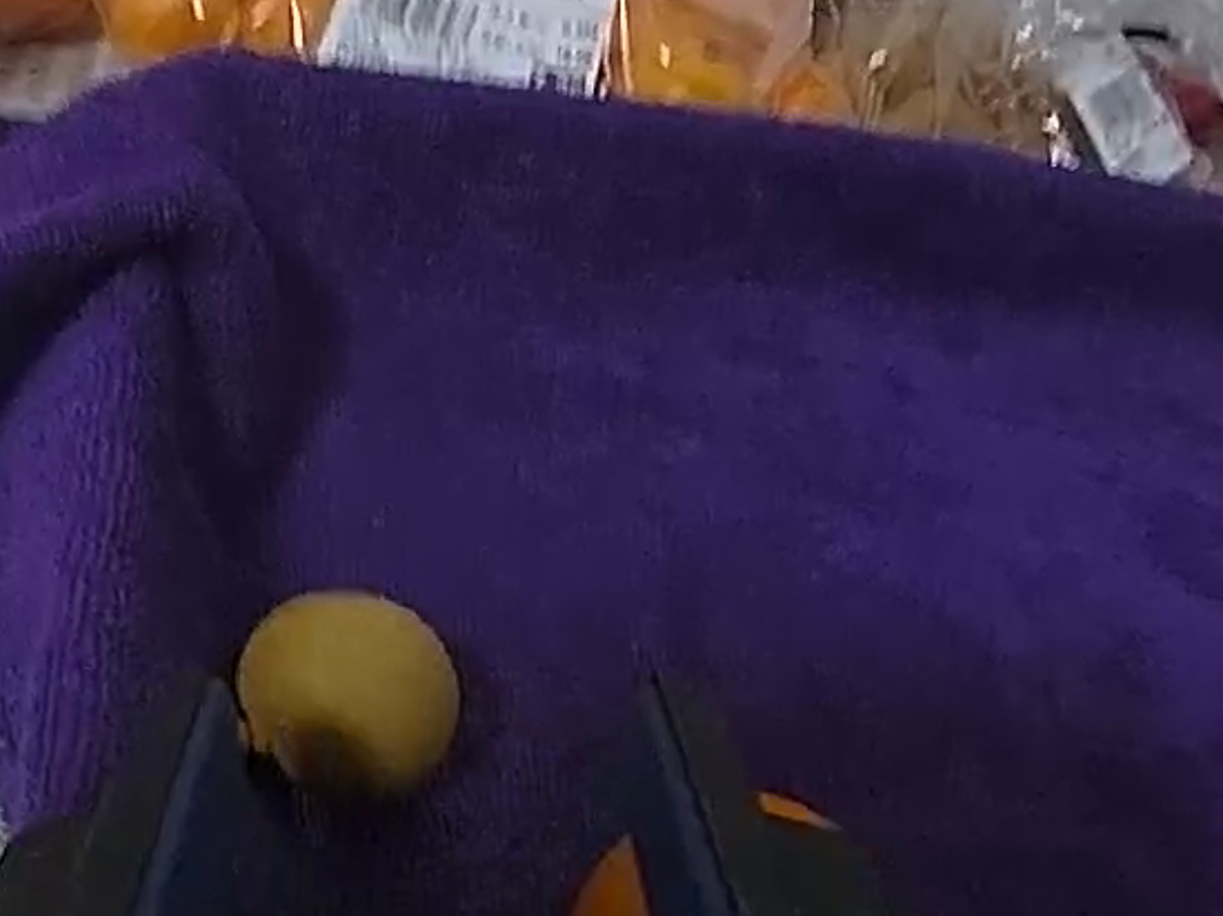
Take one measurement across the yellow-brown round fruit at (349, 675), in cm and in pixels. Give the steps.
Real span: about 2.3 cm
Edge pixels: (337, 792), (358, 591)
Apparent span = sqrt((358 - 337)^2 + (792 - 591)^2) = 202 px
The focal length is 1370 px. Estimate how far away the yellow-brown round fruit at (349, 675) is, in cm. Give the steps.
Depth = focal length * real span / apparent span = 1370 * 2.3 / 202 = 15.6 cm
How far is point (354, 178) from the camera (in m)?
0.228
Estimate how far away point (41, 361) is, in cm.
16.8
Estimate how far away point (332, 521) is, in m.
0.195
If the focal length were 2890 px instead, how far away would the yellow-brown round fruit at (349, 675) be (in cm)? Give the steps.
Depth = focal length * real span / apparent span = 2890 * 2.3 / 202 = 32.9 cm
